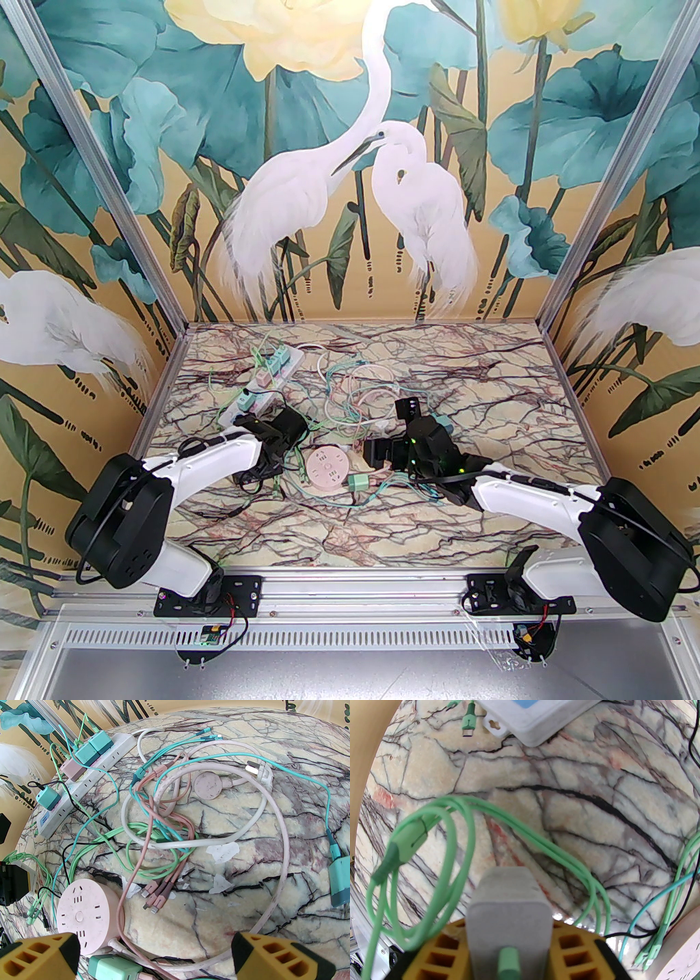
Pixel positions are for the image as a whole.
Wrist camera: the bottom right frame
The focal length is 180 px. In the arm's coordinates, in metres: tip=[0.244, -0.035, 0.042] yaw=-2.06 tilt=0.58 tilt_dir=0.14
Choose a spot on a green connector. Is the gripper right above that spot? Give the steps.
Green connector: pixel (506, 963)
Spot straight below the gripper: (519, 896)
Gap right in the image ≈ 0.018 m (as if seen from straight overhead; perspective puts the point's pixel left of the landing spot)
Gap up in the image ≈ 0.004 m
Image right, in the arm's axes = (cos(yaw), sin(yaw)) = (cos(-2.06), sin(-2.06)) = (-0.470, -0.883)
Image up, in the arm's axes = (-sin(yaw), cos(yaw)) = (0.883, -0.470)
Move = gap right × image right + gap up × image up = 0.018 × (-0.470, -0.883) + 0.004 × (0.883, -0.470) = (-0.005, -0.018) m
Target = tip + move = (0.244, -0.035) + (-0.005, -0.018) = (0.239, -0.053) m
Distance to move = √((-0.005)² + (-0.018)²) = 0.019 m
Lined up (within 0.02 m)? 0.019 < 0.02, so yes
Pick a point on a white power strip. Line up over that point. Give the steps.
White power strip: pixel (535, 716)
Spot straight below the gripper: (519, 896)
Gap right in the image ≈ 0.020 m
Gap up in the image ≈ 0.115 m
Image right, in the arm's axes = (cos(yaw), sin(yaw)) = (cos(-2.06), sin(-2.06)) = (-0.470, -0.883)
Image up, in the arm's axes = (-sin(yaw), cos(yaw)) = (0.883, -0.470)
Move = gap right × image right + gap up × image up = 0.020 × (-0.470, -0.883) + 0.115 × (0.883, -0.470) = (0.092, -0.072) m
Target = tip + move = (0.244, -0.035) + (0.092, -0.072) = (0.336, -0.107) m
Distance to move = √(0.092² + (-0.072)²) = 0.117 m
Lined up already (within 0.02 m)? 0.117 ≥ 0.02, so no
